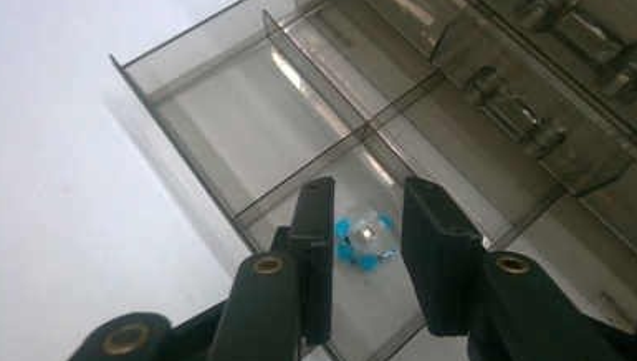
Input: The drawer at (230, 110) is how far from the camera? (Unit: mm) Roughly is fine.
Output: 168 mm
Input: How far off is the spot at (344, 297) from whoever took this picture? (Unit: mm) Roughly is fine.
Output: 142 mm
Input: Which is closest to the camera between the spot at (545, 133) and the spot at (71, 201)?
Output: the spot at (545, 133)
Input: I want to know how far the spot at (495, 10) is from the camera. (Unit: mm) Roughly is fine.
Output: 103 mm
